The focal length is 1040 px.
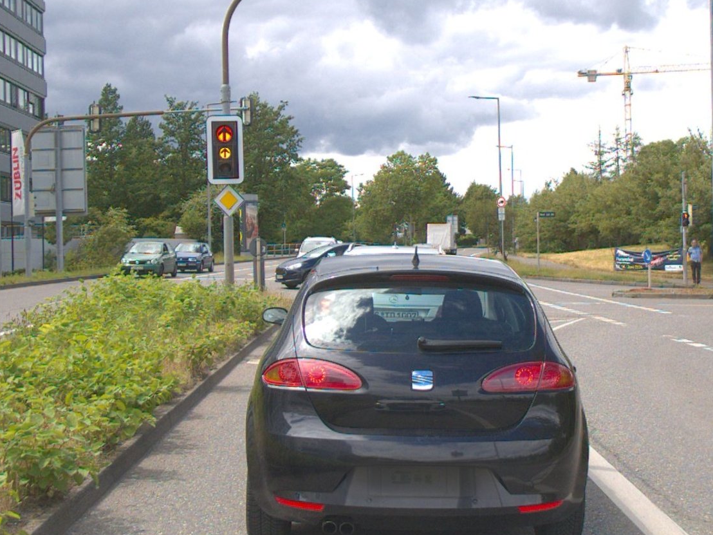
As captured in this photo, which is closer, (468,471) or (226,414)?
(468,471)

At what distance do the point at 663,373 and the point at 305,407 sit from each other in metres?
8.71

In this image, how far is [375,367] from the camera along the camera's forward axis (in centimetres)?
491

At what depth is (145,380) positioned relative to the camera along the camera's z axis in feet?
26.2

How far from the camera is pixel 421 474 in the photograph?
186 inches

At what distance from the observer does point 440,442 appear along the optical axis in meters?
4.70

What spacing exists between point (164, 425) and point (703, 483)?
3.70 meters

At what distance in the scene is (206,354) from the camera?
35.8 ft

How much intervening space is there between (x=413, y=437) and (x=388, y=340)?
27.4 inches

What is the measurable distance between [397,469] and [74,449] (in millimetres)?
2644

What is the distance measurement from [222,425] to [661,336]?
436 inches

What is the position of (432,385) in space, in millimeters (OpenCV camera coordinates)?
(346, 516, 4760)

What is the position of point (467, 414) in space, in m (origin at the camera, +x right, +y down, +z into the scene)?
(0.51, 0.64, 4.76)

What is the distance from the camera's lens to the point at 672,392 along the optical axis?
1091 cm

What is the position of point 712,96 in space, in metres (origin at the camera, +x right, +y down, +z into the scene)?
(10.67, -4.87, 30.78)

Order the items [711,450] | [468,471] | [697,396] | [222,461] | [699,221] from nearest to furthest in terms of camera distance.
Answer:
[468,471]
[222,461]
[711,450]
[697,396]
[699,221]

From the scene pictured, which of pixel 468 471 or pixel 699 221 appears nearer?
pixel 468 471

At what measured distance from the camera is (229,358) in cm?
1265

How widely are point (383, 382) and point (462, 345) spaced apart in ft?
1.34

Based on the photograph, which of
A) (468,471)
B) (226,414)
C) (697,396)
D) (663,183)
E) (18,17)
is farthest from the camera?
(18,17)

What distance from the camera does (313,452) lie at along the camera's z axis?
15.8 ft

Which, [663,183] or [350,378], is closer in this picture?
[350,378]

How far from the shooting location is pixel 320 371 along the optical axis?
485 cm
